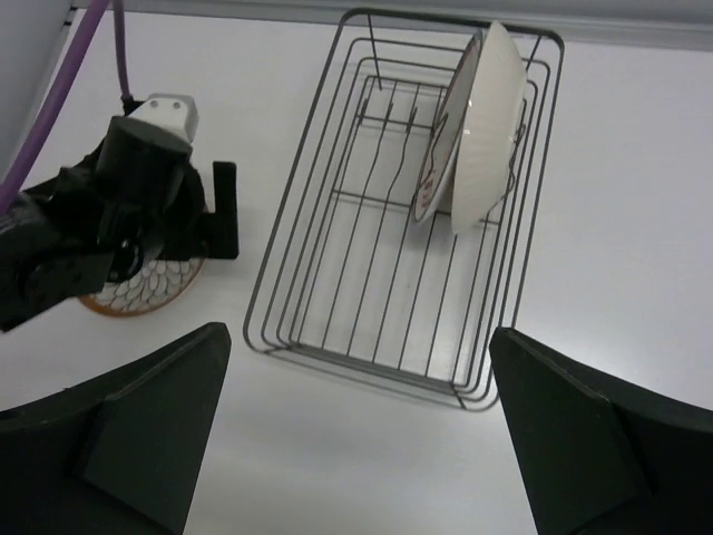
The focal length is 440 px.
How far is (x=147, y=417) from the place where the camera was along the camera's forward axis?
0.307 ft

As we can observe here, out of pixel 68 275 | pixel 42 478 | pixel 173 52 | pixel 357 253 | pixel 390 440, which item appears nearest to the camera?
pixel 42 478

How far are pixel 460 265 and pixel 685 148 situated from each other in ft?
1.019

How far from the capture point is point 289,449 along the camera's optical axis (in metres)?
0.500

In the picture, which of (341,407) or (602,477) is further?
(341,407)

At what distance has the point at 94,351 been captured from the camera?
55.8 cm

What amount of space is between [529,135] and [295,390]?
429 mm

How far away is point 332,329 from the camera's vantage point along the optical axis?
524mm

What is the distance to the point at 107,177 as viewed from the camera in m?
0.303

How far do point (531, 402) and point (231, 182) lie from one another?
38.4 centimetres

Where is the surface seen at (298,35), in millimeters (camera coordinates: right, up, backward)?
(-97, 348, -636)

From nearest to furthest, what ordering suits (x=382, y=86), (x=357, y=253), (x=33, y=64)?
(x=357, y=253) → (x=382, y=86) → (x=33, y=64)

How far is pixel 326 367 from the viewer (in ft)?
1.698

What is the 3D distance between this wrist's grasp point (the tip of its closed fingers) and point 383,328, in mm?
370

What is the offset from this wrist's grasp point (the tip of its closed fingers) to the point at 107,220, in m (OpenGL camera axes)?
(-0.177, 0.058, -0.155)

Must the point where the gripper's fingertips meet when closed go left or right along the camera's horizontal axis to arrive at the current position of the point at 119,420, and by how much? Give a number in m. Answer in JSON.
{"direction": "left", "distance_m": 0.044}

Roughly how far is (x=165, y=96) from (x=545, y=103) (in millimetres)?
450

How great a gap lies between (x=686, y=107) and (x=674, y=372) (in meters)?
0.329

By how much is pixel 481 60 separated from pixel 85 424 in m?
0.365

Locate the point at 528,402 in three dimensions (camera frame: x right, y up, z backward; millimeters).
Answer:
(43, -34, -115)

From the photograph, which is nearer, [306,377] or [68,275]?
[68,275]

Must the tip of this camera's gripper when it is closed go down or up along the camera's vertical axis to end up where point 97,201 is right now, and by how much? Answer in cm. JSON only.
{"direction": "up", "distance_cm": 7.1}

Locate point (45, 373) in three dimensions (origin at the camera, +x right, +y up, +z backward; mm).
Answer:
(-413, -131, -559)

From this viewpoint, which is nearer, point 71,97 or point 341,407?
point 341,407

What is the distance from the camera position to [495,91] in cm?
35.7

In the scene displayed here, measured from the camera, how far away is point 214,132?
61.3 centimetres

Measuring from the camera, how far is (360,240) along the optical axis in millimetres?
545
